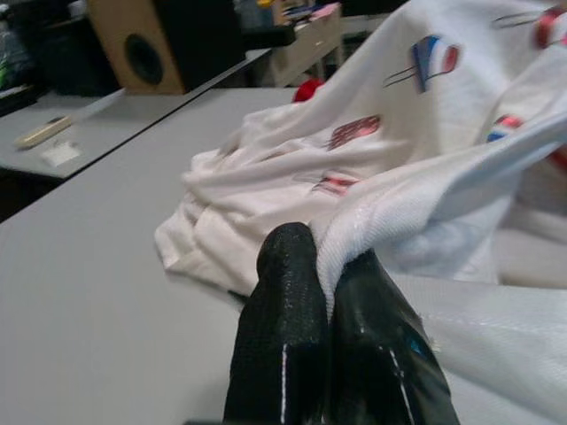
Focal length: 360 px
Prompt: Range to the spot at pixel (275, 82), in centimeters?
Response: around 103.2 cm

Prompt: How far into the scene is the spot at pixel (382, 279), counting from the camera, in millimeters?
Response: around 67 mm

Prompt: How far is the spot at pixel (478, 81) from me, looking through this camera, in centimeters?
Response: around 22.3 cm

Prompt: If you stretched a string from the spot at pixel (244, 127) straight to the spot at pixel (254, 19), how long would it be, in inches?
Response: around 29.8 in

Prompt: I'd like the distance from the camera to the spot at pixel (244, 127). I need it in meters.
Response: around 0.411 m

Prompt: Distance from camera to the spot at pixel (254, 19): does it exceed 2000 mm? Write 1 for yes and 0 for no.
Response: 0

